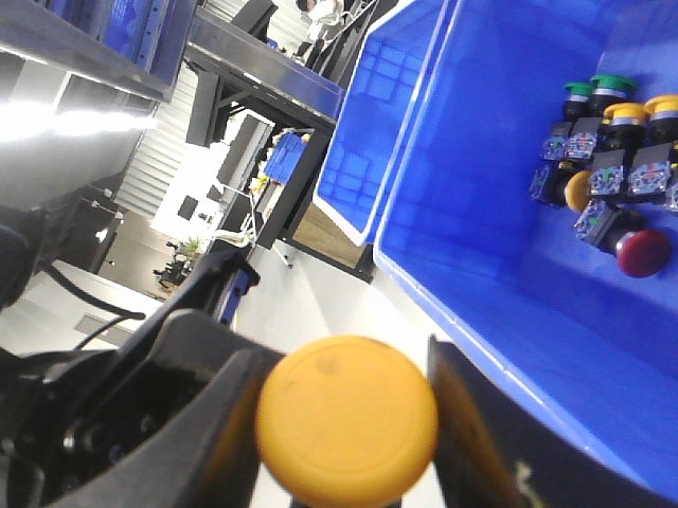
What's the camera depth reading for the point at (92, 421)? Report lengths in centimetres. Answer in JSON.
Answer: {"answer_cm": 15}
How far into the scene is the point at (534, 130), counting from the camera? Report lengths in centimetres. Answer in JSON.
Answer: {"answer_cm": 53}
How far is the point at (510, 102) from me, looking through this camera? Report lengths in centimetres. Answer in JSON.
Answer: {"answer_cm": 52}
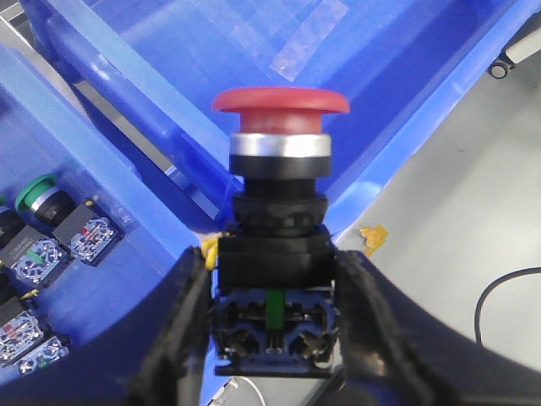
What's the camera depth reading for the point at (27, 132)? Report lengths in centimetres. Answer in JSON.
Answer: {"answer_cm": 36}
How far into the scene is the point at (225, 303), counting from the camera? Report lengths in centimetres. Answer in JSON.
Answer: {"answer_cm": 11}
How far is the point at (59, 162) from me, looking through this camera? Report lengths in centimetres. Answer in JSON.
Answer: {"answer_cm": 35}
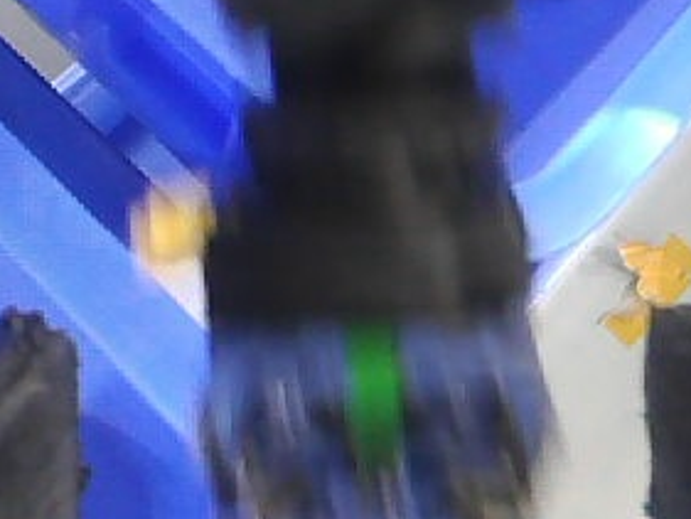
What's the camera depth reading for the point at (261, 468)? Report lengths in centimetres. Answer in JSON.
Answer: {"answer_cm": 16}
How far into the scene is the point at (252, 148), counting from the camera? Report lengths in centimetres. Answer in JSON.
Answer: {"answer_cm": 15}
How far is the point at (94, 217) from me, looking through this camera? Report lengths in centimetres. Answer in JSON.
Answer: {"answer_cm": 22}
